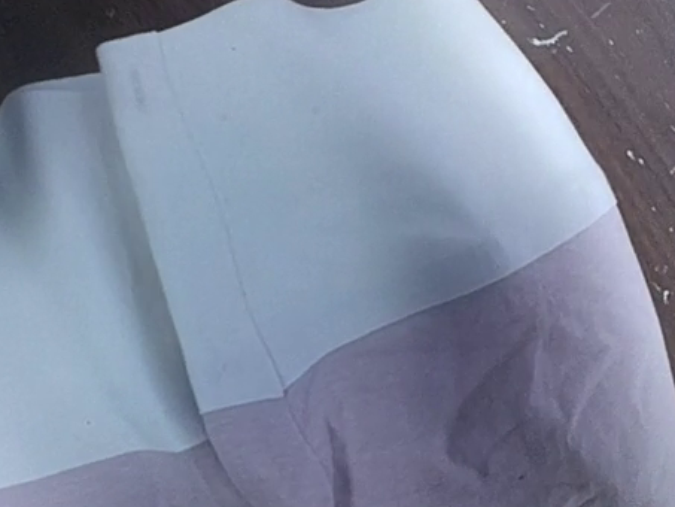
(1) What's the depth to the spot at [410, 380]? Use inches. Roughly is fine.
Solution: Around 4 inches.
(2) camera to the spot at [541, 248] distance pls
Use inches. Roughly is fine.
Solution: Around 4 inches.
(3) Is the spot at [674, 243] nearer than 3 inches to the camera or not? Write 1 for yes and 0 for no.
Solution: 0
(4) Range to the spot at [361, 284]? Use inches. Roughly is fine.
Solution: Around 4 inches.
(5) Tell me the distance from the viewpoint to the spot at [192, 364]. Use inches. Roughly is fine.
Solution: Around 4 inches.
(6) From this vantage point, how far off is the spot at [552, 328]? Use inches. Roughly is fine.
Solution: Around 4 inches.
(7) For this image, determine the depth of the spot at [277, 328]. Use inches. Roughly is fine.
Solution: Around 4 inches.
